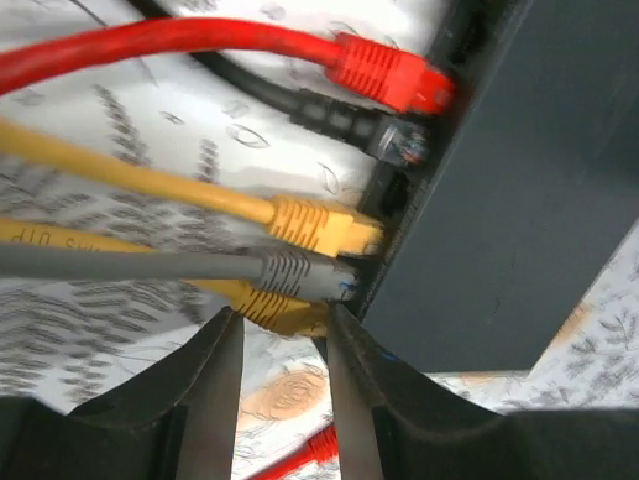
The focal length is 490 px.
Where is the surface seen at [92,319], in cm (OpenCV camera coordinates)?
(-6.5, 2.3, 13.4)

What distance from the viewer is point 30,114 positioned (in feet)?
0.335

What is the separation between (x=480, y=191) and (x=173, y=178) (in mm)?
84

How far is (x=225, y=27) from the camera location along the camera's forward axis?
101 mm

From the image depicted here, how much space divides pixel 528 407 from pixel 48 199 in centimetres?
26.9

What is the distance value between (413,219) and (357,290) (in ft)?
0.093

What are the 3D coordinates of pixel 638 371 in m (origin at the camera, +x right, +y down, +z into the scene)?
(0.209, 0.086, 0.326)

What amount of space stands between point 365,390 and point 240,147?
7.3 centimetres

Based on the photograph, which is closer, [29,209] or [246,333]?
[29,209]

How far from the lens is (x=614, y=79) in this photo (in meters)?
0.140

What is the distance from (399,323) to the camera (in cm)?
15.6

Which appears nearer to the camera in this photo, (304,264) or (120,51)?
(120,51)

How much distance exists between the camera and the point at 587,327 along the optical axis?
0.860 ft

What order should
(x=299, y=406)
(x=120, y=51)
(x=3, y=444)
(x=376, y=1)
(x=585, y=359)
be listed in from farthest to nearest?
(x=585, y=359) > (x=299, y=406) > (x=376, y=1) > (x=120, y=51) > (x=3, y=444)

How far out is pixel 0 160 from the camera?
0.104 meters

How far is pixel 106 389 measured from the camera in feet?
0.486

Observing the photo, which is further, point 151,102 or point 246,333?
point 246,333

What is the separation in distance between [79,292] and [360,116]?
89 millimetres

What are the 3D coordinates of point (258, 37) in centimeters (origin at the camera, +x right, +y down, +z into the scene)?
(-1.3, -4.4, 10.5)

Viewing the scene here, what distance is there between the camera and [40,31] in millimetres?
96

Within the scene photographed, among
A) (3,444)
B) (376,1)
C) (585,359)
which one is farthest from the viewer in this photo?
(585,359)

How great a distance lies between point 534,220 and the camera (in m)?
0.156

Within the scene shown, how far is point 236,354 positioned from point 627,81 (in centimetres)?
13.1
